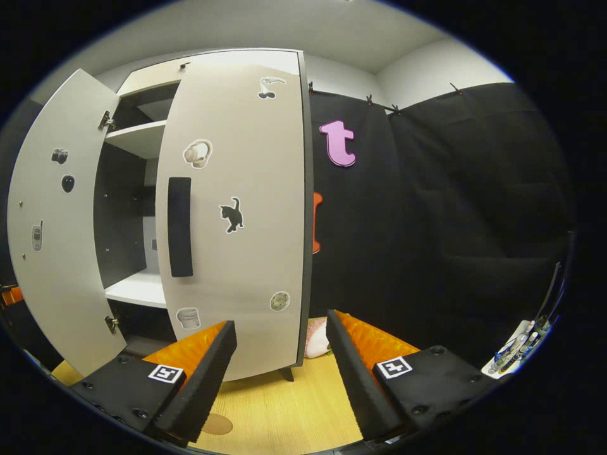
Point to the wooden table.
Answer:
[299, 404]

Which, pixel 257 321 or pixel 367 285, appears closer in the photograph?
pixel 257 321

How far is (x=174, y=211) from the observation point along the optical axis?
0.809 ft

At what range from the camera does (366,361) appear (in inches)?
3.04

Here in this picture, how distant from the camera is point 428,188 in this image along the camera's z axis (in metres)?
0.85

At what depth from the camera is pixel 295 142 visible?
13.72 inches

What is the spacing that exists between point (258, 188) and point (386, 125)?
1.04 meters

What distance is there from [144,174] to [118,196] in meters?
0.19

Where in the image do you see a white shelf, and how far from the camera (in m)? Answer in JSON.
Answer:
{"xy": [138, 289], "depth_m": 0.337}

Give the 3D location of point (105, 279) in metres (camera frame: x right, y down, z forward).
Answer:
(-0.481, 0.146, 0.295)

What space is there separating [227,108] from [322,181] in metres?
0.61

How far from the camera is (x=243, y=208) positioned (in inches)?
12.61

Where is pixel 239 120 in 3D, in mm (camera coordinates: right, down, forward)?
(-108, -222, 303)

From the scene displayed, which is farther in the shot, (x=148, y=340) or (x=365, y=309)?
(x=365, y=309)

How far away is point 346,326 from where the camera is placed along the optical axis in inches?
4.72

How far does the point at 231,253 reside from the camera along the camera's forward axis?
31.4 cm

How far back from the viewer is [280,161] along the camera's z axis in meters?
0.34

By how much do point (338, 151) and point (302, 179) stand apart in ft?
2.07

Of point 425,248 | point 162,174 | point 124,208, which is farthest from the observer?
point 425,248
